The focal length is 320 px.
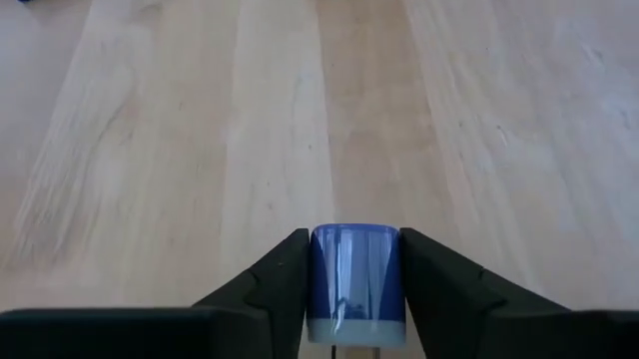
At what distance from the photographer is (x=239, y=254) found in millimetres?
126

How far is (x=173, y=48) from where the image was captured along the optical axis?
175 millimetres

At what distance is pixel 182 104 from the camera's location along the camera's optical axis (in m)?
0.158

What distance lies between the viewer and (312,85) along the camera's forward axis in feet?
0.512

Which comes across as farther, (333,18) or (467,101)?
(333,18)

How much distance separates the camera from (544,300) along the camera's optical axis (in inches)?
2.41

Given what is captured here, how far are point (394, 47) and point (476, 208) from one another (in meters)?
0.089

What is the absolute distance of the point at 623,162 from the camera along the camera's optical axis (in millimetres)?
128

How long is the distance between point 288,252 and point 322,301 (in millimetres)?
16

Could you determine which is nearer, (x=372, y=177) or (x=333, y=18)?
(x=372, y=177)

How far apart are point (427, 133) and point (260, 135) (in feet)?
0.244

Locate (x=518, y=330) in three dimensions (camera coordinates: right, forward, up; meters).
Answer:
(0.031, 0.050, -0.023)

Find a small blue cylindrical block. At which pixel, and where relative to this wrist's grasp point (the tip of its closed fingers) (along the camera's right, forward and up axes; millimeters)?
[356,282], offset (-1, -25, -7)

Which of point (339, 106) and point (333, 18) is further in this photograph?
point (333, 18)

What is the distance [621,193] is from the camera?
123 millimetres

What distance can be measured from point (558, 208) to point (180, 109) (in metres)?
0.169

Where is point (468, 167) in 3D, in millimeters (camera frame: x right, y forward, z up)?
(60, 132, 6)

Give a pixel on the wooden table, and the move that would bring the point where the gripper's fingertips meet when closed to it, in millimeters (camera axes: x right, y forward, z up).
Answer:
(201,131), offset (-67, 41, 43)

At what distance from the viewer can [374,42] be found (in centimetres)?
16.4
